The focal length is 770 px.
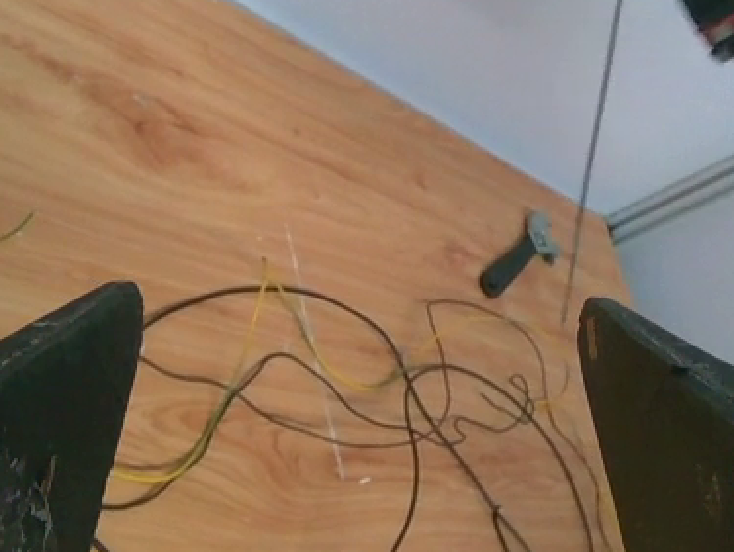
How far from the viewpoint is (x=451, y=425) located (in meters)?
0.564

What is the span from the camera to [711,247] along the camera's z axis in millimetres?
964

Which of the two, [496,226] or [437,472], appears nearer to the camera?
[437,472]

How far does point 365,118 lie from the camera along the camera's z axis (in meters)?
0.649

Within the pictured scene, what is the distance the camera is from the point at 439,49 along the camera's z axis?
2.259ft

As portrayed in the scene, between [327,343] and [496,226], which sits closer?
[327,343]

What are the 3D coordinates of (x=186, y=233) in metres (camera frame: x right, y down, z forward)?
(-0.105, -0.025, 0.445)

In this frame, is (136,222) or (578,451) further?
(578,451)

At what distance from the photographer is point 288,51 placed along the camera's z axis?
0.601 meters

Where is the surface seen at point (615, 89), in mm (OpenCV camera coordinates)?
(259, -195, 784)

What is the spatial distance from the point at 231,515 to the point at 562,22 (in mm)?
515

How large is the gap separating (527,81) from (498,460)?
0.374 m

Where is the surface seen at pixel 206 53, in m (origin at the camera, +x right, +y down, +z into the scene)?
(-0.113, -0.156, 0.524)

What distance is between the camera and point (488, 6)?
0.649 meters

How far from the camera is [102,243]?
40.0 centimetres

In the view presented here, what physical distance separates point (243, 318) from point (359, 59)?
32.7 centimetres

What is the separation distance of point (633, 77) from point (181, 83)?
0.490 meters

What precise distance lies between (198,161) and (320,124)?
143 millimetres

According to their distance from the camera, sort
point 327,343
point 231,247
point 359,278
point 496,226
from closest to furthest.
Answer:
1. point 231,247
2. point 327,343
3. point 359,278
4. point 496,226

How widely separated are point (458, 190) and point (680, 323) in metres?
0.415

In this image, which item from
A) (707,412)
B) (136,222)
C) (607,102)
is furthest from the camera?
(607,102)

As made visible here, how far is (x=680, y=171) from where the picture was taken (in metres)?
0.963

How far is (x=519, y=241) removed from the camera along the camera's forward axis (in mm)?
773
